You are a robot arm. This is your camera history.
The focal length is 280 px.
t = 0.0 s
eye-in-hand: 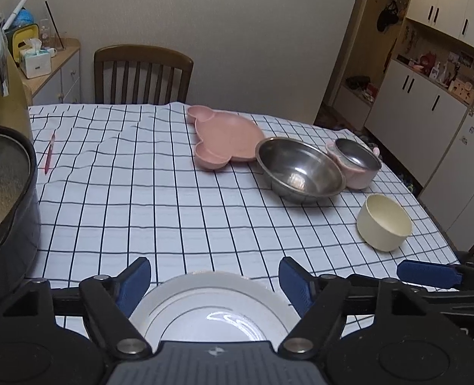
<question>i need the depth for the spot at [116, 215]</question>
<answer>About 0.41 meters</answer>
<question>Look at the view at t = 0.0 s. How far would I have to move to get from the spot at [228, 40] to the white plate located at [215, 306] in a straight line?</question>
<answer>About 1.24 meters</answer>
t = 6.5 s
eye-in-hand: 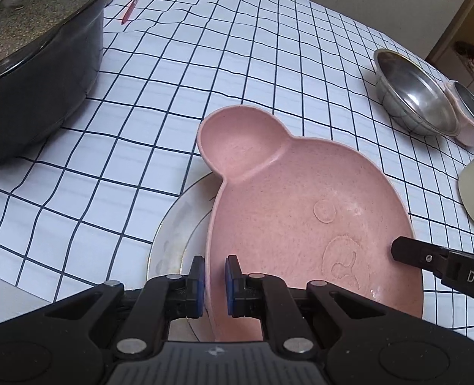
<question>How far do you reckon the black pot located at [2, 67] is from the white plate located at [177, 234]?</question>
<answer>About 0.19 meters</answer>
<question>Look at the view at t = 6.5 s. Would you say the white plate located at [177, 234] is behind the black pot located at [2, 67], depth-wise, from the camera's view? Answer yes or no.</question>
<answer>Yes</answer>
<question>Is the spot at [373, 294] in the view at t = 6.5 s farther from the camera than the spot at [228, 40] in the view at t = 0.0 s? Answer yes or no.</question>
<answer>No</answer>
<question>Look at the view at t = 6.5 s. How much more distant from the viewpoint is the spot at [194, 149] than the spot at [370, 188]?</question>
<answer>About 0.06 meters</answer>
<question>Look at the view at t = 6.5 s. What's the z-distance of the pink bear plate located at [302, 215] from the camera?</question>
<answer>About 0.21 meters</answer>
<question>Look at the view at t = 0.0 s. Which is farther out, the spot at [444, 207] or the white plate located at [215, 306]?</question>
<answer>The spot at [444, 207]</answer>
